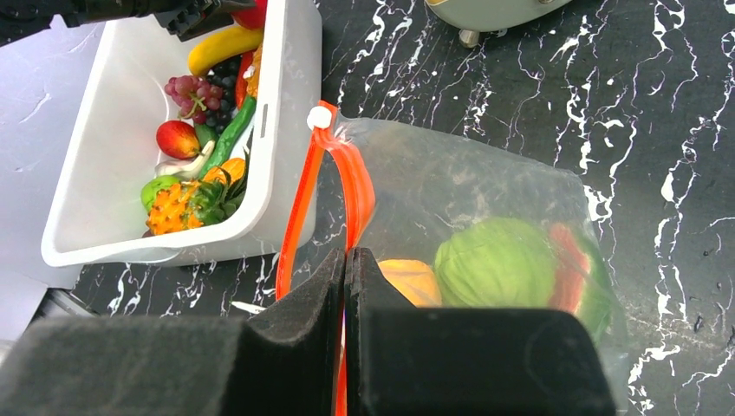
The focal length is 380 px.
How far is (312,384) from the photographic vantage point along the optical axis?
0.225 ft

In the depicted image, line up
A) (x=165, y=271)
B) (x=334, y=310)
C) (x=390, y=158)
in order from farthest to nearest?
1. (x=165, y=271)
2. (x=390, y=158)
3. (x=334, y=310)

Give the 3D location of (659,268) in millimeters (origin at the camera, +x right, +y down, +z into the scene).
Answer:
(242, 47, 309)

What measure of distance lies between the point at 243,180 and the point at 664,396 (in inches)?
17.41

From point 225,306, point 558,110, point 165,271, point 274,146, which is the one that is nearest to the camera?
point 274,146

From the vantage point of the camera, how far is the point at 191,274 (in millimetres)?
518

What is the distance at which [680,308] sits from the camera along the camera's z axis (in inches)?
11.61

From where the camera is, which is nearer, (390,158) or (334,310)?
(334,310)

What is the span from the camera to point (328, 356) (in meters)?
0.092

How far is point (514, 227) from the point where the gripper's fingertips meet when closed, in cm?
26.6

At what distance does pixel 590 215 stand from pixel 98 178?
0.572 meters

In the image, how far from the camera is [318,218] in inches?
18.06

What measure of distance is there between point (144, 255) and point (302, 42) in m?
0.301

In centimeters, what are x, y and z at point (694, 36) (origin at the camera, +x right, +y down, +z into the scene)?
(31.2, -16.7, 35.5)

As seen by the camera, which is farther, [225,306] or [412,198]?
[225,306]

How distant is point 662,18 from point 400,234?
1.123 feet

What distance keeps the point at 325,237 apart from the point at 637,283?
1.017ft

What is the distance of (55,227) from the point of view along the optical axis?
1.409 ft

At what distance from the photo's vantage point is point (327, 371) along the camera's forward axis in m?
0.092

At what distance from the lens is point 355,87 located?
0.506 metres

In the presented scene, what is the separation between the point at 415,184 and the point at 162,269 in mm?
392

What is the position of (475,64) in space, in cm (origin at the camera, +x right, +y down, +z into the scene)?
(12.7, -17.4, 44.2)

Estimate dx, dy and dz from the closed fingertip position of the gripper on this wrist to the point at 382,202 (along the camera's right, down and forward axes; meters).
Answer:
(0.025, -0.028, 0.285)

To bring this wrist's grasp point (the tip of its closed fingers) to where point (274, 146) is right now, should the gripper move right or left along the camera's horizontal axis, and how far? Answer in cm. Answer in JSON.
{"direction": "left", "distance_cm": 7.5}

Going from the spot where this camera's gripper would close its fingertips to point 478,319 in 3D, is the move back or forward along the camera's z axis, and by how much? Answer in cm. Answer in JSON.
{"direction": "back", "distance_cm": 11.6}

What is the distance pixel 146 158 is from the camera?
54.9 centimetres

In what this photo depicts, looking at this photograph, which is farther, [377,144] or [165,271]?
[165,271]
